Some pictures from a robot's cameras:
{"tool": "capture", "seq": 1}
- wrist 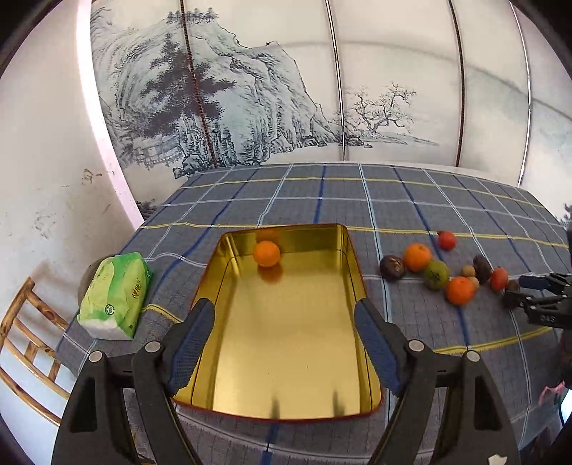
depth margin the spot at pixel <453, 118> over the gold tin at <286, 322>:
30.5cm.
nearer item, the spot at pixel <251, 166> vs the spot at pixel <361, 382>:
The spot at pixel <361, 382>.
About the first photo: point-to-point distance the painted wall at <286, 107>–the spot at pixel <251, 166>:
24.5cm.
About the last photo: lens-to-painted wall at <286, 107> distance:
65.7cm.
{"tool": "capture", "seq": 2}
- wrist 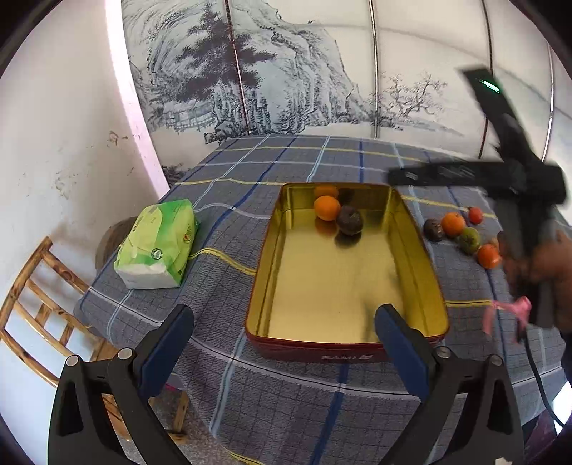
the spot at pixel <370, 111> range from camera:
66.3cm.
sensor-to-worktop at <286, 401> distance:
15.8cm.
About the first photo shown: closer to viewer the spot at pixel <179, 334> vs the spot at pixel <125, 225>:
The spot at pixel <179, 334>.
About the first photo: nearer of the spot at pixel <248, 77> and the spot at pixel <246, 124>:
The spot at pixel <248, 77>.
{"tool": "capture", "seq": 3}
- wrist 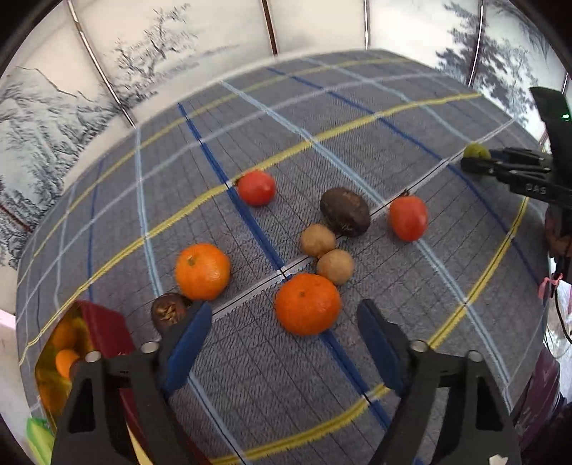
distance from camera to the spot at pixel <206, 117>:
29.5cm.
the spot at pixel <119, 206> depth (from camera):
23.4cm.
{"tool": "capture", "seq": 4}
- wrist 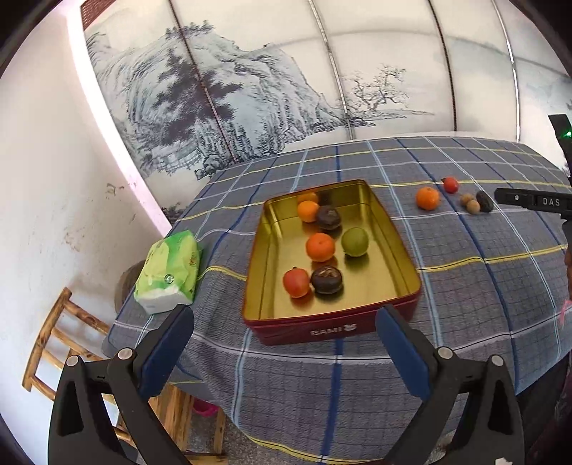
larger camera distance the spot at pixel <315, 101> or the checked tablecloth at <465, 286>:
The spot at pixel <315, 101>.
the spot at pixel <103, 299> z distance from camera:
68.3cm.
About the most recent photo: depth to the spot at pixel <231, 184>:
64.4cm.
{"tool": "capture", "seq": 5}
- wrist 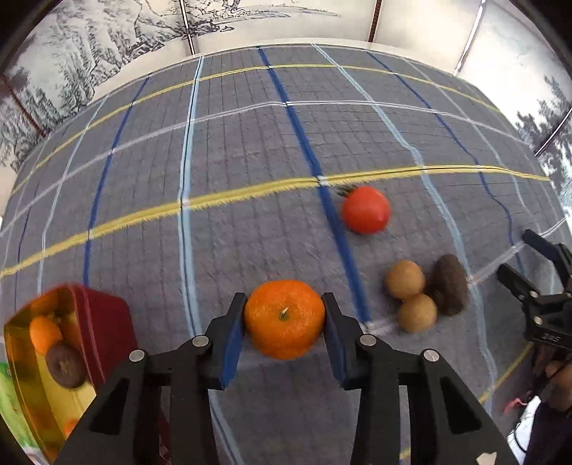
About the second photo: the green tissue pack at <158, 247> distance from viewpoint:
24.9cm.
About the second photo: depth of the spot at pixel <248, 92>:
66.7cm.
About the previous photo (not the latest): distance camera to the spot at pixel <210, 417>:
62.2cm.
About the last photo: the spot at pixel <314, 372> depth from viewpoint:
11.1cm.
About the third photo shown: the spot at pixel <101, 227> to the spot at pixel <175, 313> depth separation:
8.7cm.
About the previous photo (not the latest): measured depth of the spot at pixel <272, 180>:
56.6cm.
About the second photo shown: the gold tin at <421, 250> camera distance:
20.6cm.
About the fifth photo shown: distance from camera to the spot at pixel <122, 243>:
13.9cm.
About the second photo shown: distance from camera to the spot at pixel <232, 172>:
49.9cm.
